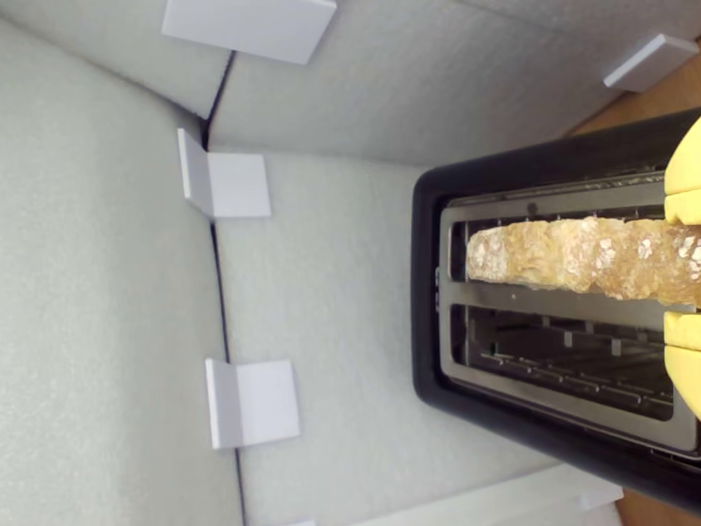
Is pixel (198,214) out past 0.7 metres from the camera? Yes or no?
No
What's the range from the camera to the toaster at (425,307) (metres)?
About 0.539 metres
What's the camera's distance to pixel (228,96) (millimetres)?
About 518 millimetres
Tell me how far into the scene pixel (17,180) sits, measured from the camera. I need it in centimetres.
About 38.3 centimetres
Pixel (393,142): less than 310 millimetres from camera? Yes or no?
No
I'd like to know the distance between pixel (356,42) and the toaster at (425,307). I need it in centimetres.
About 25.2 centimetres
